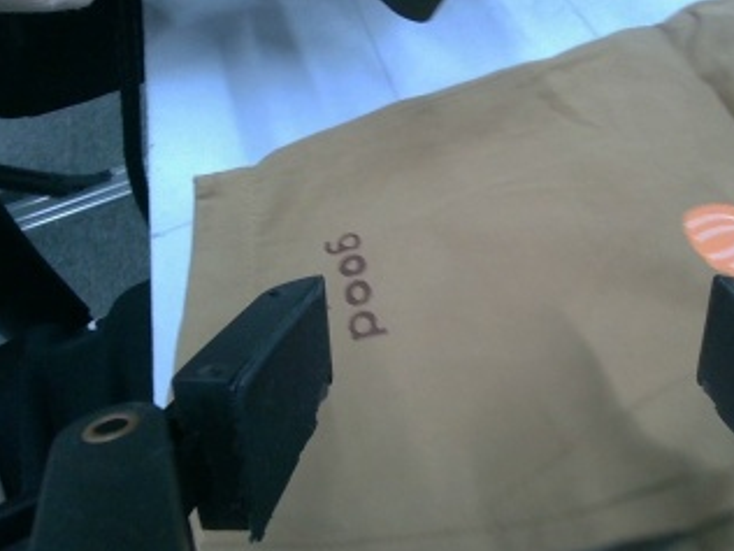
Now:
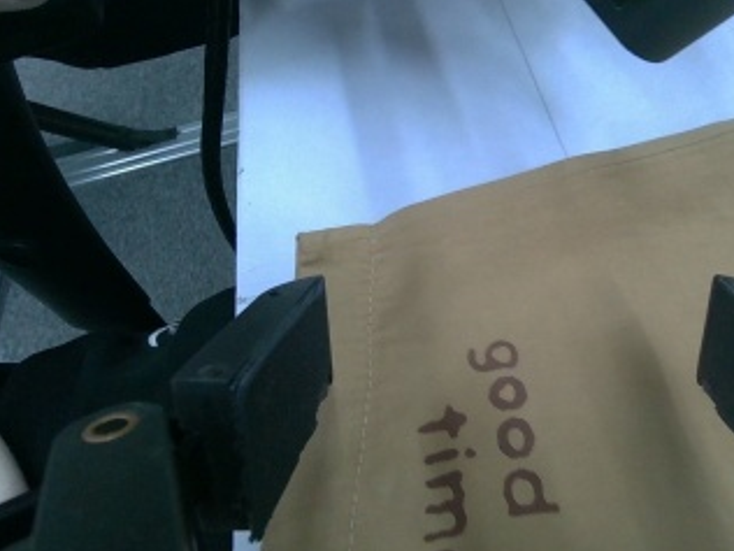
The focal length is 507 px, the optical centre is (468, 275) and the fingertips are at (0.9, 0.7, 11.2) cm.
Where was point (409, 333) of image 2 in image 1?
[283, 238]
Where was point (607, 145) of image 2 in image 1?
[424, 90]
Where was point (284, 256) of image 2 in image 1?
[187, 201]
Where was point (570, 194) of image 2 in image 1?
[397, 128]
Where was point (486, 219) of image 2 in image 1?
[335, 151]
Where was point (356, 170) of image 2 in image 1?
[237, 130]
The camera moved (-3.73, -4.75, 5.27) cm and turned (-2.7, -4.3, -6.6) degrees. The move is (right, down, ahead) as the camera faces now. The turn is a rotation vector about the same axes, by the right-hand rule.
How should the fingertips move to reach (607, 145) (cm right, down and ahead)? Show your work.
In image 1: (424, 90)
Lens distortion: small
Corrected for the turn = (424, 90) rotated by (2.7, 4.3, 6.6) degrees = (485, 61)
Disparity in x = 485 − 607 = -122 px
Pixels from centre = 485 − 468 = 17 px
Depth = (focal length × move right − pixels from centre × move ahead) ÷ disparity = (507 × (-3.73) − 17 × 5.27) ÷ (-122) = (-1891.11 − 89.59) ÷ (-122) = -1980.7 ÷ (-122) = 16.2 cm
Right of the camera = (x − centre x) × depth ÷ focal length = (607 − 468) × 16.2 ÷ 507 = 4.4 cm
Down from the camera = (y − centre y) × depth ÷ focal length = (145 − 275) × 16.2 ÷ 507 = -4.2 cm
From the fingertips = (right, down, depth) − fingertips = (4.4, -4.2, 16.2) − (0.9, 0.7, 11.2) = (3.5, -4.9, 5.0) cm
Between the fingers? no
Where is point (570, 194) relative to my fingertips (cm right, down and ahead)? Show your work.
In image 1: (397, 128)
Lens distortion: small
Corrected for the turn = (397, 128) rotated by (2.7, 4.3, 6.6) degrees = (453, 98)
Disparity in x = 453 − 570 = -117 px
Pixels from centre = 453 − 468 = -15 px
Depth = (focal length × move right − pixels from centre × move ahead) ÷ disparity = (507 × (-3.73) − (-15) × 5.27) ÷ (-117) = (-1891.11 − (-79.05)) ÷ (-117) = -1812.06 ÷ (-117) = 15.5 cm
Right of the camera = (x − centre x) × depth ÷ focal length = (570 − 468) × 15.5 ÷ 507 = 3.1 cm
Down from the camera = (y − centre y) × depth ÷ focal length = (194 − 275) × 15.5 ÷ 507 = -2.5 cm
From the fingertips = (right, down, depth) − fingertips = (3.1, -2.5, 15.5) − (0.9, 0.7, 11.2) = (2.2, -3.2, 4.3) cm
Between the fingers? no
